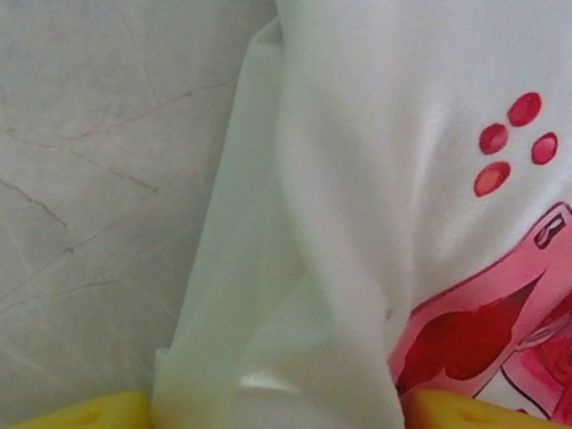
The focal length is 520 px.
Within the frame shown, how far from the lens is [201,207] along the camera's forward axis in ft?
0.32

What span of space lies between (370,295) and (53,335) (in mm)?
55

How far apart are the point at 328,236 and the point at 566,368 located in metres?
0.07

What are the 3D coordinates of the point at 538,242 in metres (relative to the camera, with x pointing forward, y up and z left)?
(0.101, -0.005, -0.049)

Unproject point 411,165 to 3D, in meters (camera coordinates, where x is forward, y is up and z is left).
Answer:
(0.092, 0.009, -0.022)

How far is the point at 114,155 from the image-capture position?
0.305 feet

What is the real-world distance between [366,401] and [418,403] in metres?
0.01

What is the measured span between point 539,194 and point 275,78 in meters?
0.06

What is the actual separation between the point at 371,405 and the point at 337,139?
0.04 metres

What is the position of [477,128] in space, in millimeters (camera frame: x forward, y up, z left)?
(95, 16, -35)

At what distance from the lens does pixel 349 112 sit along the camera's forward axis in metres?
0.09

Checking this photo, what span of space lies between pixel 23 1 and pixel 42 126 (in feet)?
0.07

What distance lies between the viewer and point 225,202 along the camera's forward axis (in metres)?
0.10

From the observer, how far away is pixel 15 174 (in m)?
0.09

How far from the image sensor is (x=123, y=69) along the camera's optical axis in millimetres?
94

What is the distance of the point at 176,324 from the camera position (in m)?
0.10

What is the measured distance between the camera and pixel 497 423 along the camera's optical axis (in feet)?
0.25

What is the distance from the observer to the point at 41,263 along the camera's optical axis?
8.9 cm
